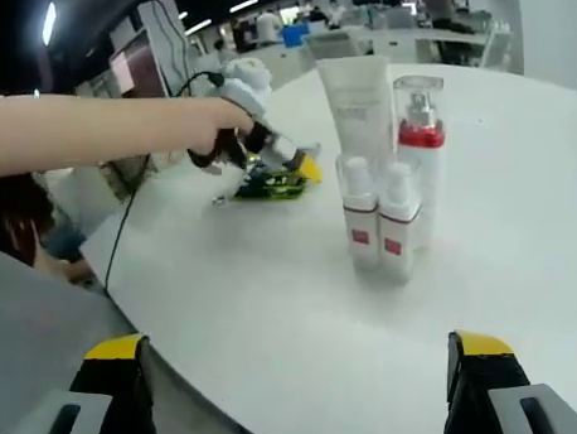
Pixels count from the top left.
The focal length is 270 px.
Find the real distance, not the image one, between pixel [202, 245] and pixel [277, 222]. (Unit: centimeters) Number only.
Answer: 11.3
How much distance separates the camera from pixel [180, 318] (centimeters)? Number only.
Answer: 27.3
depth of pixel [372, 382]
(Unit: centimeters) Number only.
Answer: 17.2
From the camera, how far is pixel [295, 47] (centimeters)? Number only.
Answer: 228.6
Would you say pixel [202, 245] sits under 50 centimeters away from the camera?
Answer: Yes.
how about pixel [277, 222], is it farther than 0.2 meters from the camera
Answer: Yes.
